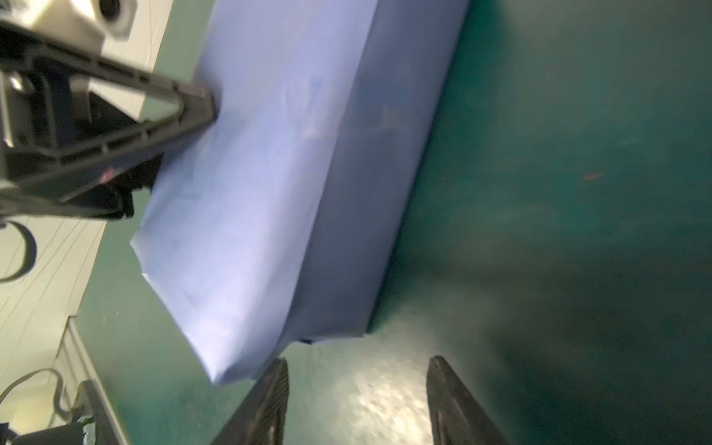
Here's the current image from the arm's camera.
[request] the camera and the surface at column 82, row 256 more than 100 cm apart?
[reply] no
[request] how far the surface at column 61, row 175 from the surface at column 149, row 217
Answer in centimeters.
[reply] 3.7 cm
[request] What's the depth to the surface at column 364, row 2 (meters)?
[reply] 0.098 m
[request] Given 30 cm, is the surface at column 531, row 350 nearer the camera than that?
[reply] yes
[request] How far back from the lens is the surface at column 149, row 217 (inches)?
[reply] 5.9 in
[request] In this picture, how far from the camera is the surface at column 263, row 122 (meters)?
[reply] 0.111 m
